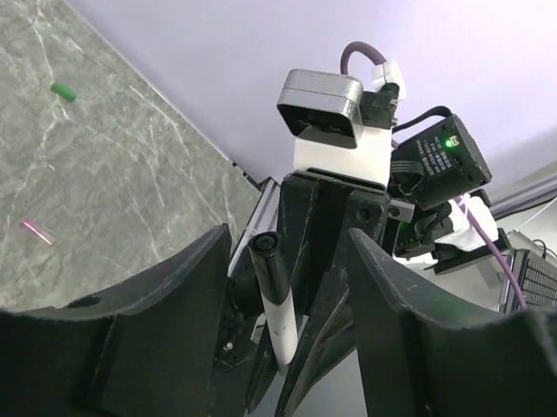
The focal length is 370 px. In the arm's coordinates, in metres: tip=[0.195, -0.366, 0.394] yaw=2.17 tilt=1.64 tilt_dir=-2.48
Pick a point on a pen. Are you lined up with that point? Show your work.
Pen: at (276, 317)
Going straight down, the gripper lands at: (2, 411)
Gap right in the picture ≈ 0.021 m
Gap up in the picture ≈ -0.018 m (measured parallel to the ground, though from here the point appears above the landing spot)
Picture right, in the arm's axes = (cos(yaw), sin(yaw)) = (cos(2.17), sin(2.17)) = (-0.564, 0.826)
Picture up, in the arm's axes = (-sin(yaw), cos(yaw)) = (-0.826, -0.564)
Move = gap right × picture right + gap up × picture up = 0.021 × (-0.564, 0.826) + (-0.018) × (-0.826, -0.564) = (0.003, 0.027) m
New position = tip + move = (0.195, -0.366) + (0.003, 0.027) = (0.198, -0.339) m
Distance to move = √(0.003² + 0.027²) = 0.027 m
Lined up (within 0.02 m)? 0.027 ≥ 0.02, so no
